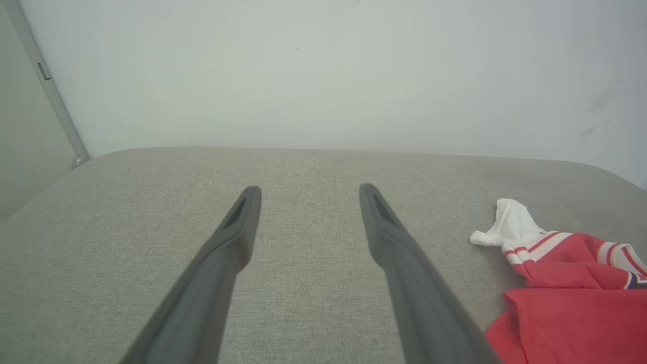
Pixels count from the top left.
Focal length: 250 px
Operator: From the camera, how far is pixel <388, 19> in cm? No need to be exact.
Robot: 50 cm
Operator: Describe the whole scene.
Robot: A plain grey surface fills most of the view, with a pale wall behind it and a pair of blurry gripper fingers in the foreground. On the right lies a bunched-up heap of red and white fabric, partly cut off by the edge of the photo. The rest of the surface is empty.
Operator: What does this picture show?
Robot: Two dark gripper fingers reach out over a grey surface, with some crumpled cloth lying at the right edge.
Operator: distance camera the point at <565, 282>
Give it in cm. No need to be exact.
Robot: 21 cm
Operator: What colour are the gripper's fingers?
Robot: Dark grey.
Operator: What's the distance between pixel <569, 50> and pixel <388, 19> in cm? No need to be exact.
Robot: 46 cm
